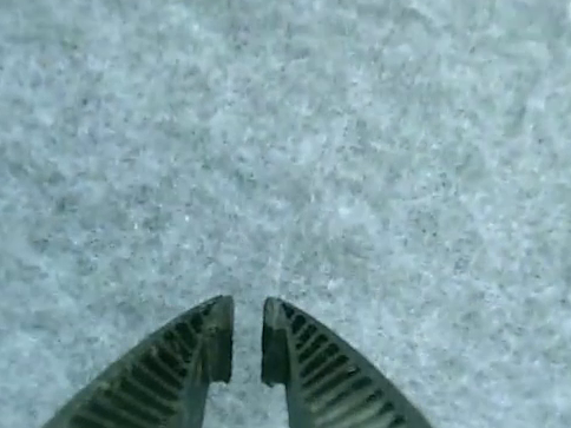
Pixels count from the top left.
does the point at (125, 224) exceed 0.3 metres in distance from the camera No.
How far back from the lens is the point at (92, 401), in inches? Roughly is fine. 3 inches.
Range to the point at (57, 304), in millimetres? 131 millimetres.
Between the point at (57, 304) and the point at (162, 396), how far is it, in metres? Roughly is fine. 0.05 metres.
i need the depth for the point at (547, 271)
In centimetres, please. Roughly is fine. 14 centimetres.
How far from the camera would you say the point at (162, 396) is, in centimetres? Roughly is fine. 9 centimetres.
